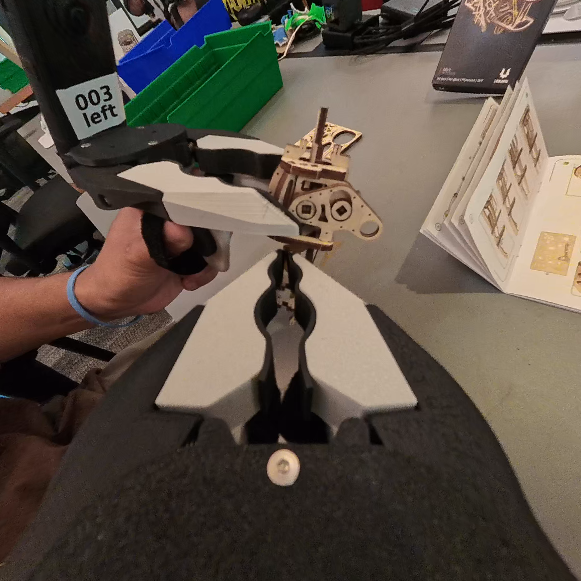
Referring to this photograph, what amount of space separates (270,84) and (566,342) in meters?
0.613

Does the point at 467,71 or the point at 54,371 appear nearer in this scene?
the point at 467,71

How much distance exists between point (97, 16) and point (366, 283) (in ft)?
0.862

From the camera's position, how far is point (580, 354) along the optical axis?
0.190 meters

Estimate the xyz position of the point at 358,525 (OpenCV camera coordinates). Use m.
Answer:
(0.011, 0.037, 0.044)

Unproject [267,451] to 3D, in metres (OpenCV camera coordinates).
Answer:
(-0.004, 0.031, 0.053)

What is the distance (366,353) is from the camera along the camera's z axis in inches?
3.07

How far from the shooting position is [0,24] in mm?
2410

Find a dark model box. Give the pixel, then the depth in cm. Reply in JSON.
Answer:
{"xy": [495, 23], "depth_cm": 30.1}

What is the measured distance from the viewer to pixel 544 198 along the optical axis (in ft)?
0.822

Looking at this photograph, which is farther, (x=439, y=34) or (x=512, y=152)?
(x=439, y=34)

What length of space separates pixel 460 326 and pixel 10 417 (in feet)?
1.484

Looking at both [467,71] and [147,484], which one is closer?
[147,484]

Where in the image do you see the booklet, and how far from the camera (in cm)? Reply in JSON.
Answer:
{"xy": [523, 221], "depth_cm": 24.0}

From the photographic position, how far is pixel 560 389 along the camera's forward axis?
0.607ft

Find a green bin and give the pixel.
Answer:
(210, 75)

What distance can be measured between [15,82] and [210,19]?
1.326 m

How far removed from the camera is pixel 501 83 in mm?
313

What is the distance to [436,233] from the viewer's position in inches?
8.25

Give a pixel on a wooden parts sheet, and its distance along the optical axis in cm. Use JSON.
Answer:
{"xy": [342, 138], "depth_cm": 40.2}

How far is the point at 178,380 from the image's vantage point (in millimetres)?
70
